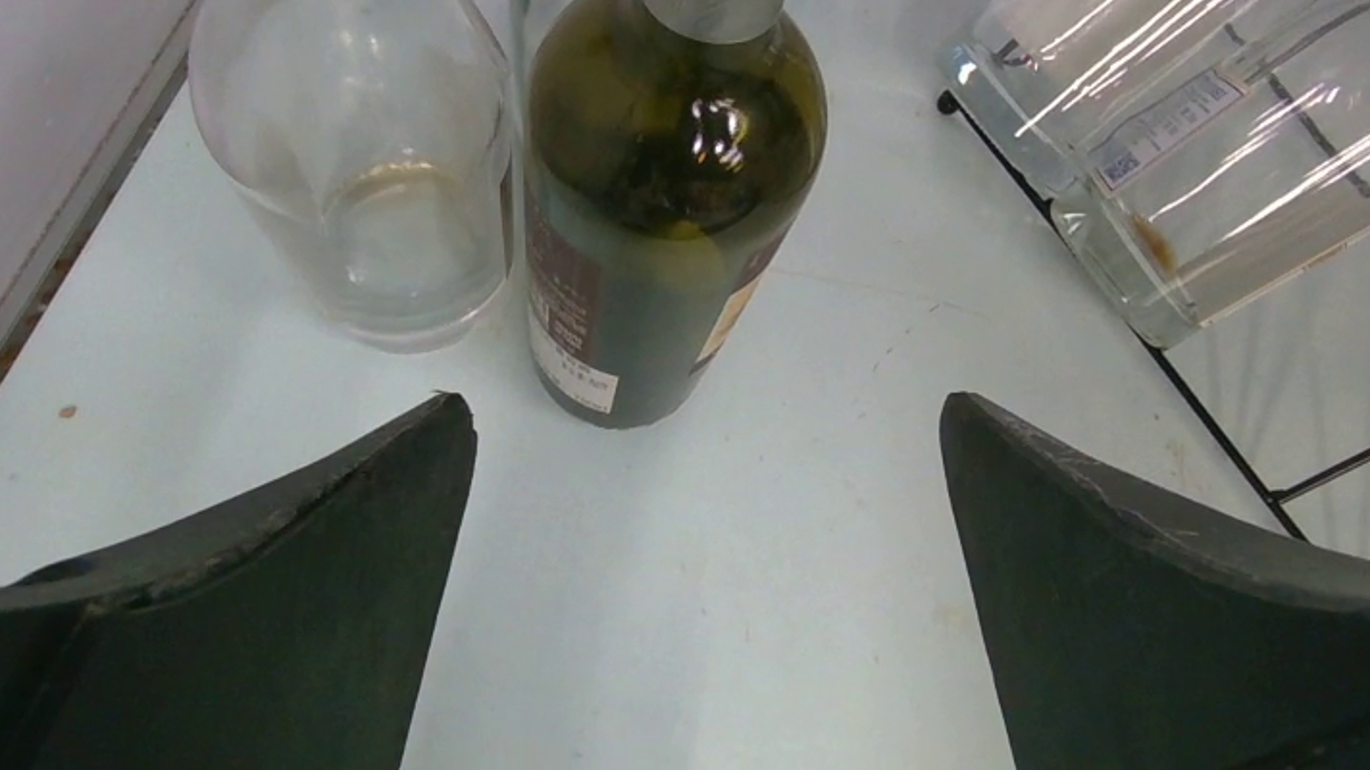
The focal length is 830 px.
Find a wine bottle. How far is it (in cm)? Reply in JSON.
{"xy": [674, 124], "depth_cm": 17.2}
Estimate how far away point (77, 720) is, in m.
0.058
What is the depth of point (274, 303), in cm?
34.6
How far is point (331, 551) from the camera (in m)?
0.095
